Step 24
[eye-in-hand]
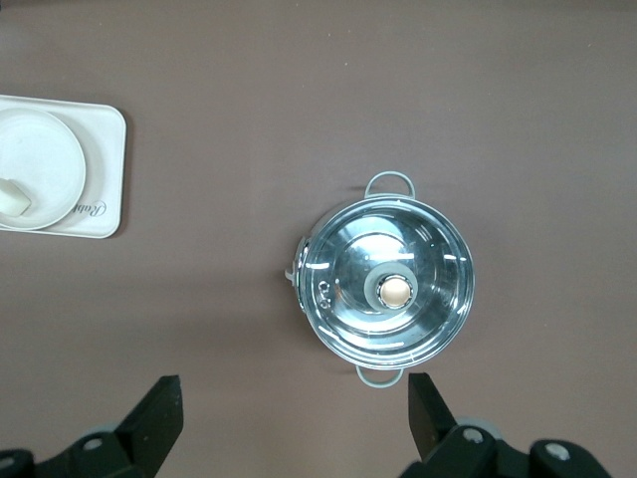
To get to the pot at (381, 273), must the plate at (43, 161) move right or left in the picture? Right.
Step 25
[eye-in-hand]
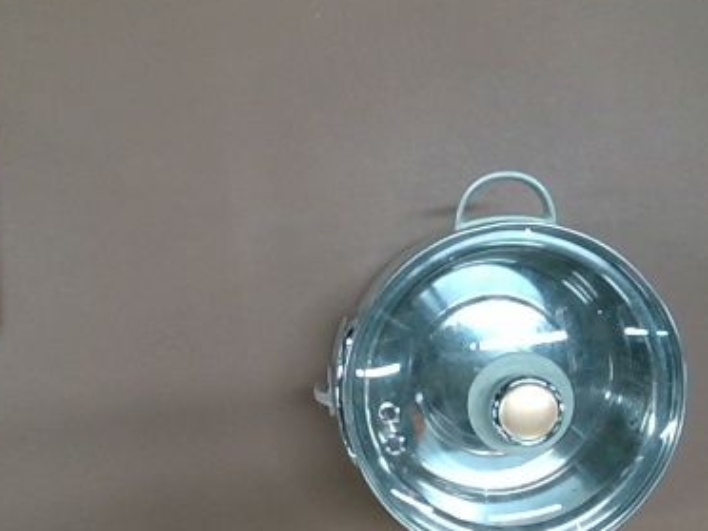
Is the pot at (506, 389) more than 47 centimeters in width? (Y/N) N.
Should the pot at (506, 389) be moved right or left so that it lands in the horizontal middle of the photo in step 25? Left.
